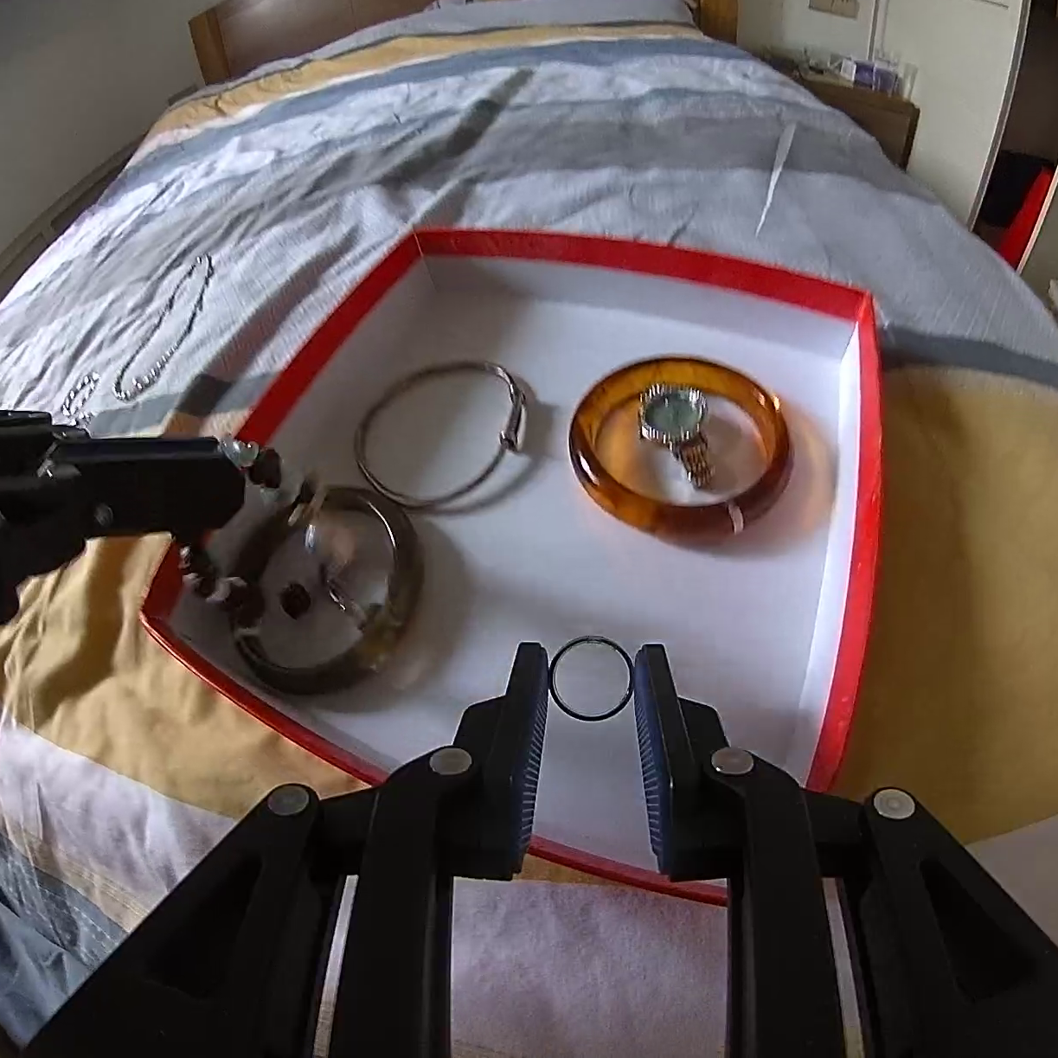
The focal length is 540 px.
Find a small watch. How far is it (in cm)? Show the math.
Pixel: (672, 411)
Opposite edges: (643, 439), (702, 434)
Apparent span = sqrt((702 - 643)**2 + (439 - 434)**2) = 59 px
True span ~ 2.0 cm
Distance from the camera = focal length * true span / apparent span = 540 * 2.0 / 59 = 18.3 cm
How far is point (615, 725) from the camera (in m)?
0.141
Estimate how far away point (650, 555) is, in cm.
16.7
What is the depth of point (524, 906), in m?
0.110
